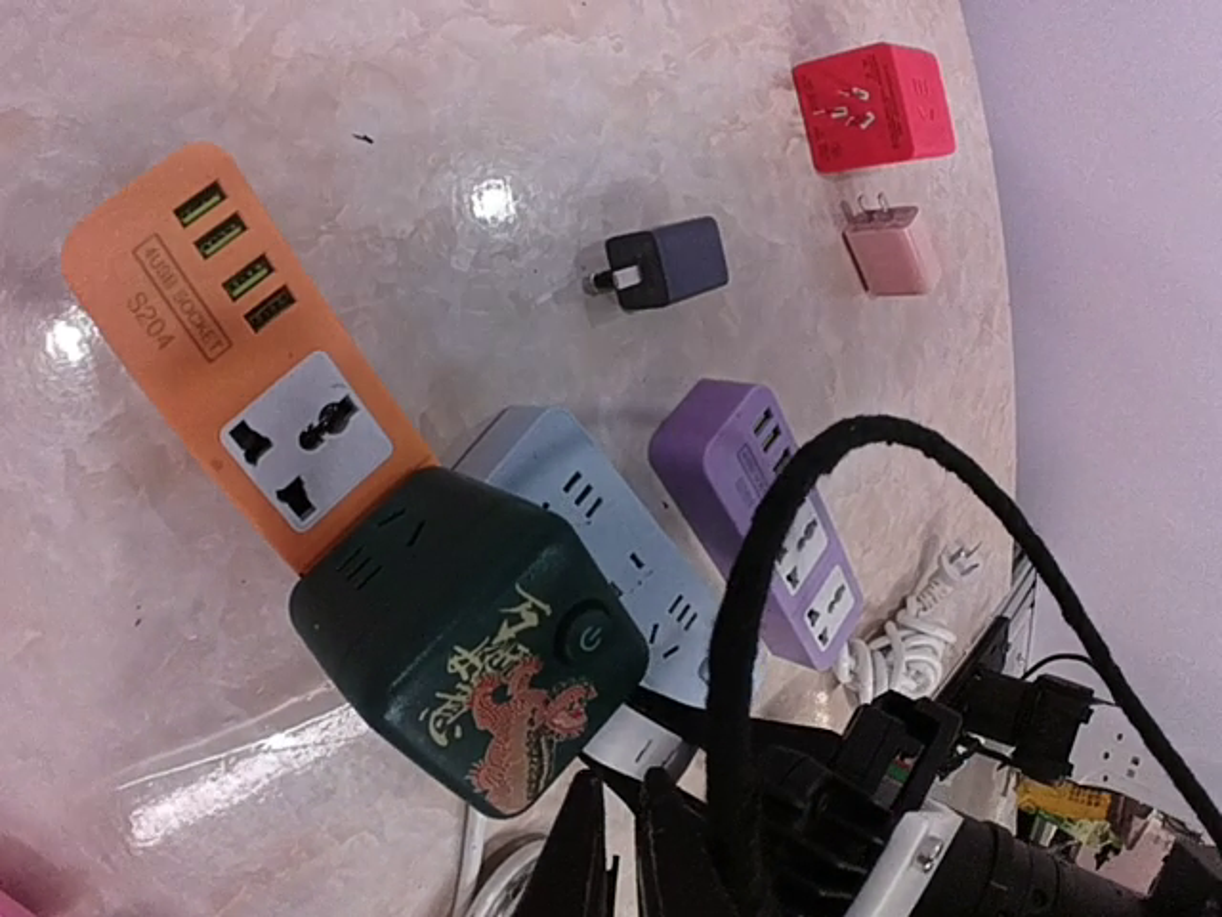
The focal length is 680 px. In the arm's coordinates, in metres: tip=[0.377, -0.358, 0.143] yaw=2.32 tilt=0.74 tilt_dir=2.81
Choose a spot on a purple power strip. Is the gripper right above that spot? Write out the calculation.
Purple power strip: pixel (722, 444)
Going straight down, the gripper lands at: (486, 697)
Error right in the picture ≈ 0.133 m
Error up in the picture ≈ 0.035 m
Picture right, in the arm's axes = (cos(yaw), sin(yaw)) = (cos(2.32), sin(2.32)) = (-0.681, 0.732)
Picture up, in the arm's axes = (-sin(yaw), cos(yaw)) = (-0.732, -0.681)
Move = error right × picture right + error up × picture up = 0.133 × (-0.681, 0.732) + 0.035 × (-0.732, -0.681) = (-0.116, 0.074) m
Target = tip + move = (0.377, -0.358) + (-0.116, 0.074) = (0.261, -0.284) m
Length of the move = √((-0.116)² + 0.074²) = 0.138 m
Lined up (within 0.02 m)? 0.138 ≥ 0.02, so no
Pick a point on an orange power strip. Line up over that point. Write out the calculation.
Orange power strip: pixel (184, 272)
Going straight down, the gripper lands at: (486, 697)
Error right in the picture ≈ -0.047 m
Error up in the picture ≈ 0.090 m
Picture right, in the arm's axes = (cos(yaw), sin(yaw)) = (cos(2.32), sin(2.32)) = (-0.681, 0.732)
Picture up, in the arm's axes = (-sin(yaw), cos(yaw)) = (-0.732, -0.681)
Move = error right × picture right + error up × picture up = -0.047 × (-0.681, 0.732) + 0.090 × (-0.732, -0.681) = (-0.034, -0.096) m
Target = tip + move = (0.377, -0.358) + (-0.034, -0.096) = (0.343, -0.454) m
Length of the move = √((-0.034)² + (-0.096)²) = 0.102 m
Lined up before the move (within 0.02 m)? 0.102 ≥ 0.02, so no
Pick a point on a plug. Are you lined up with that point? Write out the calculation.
Plug: pixel (663, 266)
Going straight down, the gripper lands at: (486, 697)
Error right in the picture ≈ 0.105 m
Error up in the picture ≈ 0.098 m
Picture right, in the arm's axes = (cos(yaw), sin(yaw)) = (cos(2.32), sin(2.32)) = (-0.681, 0.732)
Picture up, in the arm's axes = (-sin(yaw), cos(yaw)) = (-0.732, -0.681)
Move = error right × picture right + error up × picture up = 0.105 × (-0.681, 0.732) + 0.098 × (-0.732, -0.681) = (-0.143, 0.010) m
Target = tip + move = (0.377, -0.358) + (-0.143, 0.010) = (0.234, -0.348) m
Length of the move = √((-0.143)² + 0.010²) = 0.143 m
Lined up (within 0.02 m)? 0.143 ≥ 0.02, so no
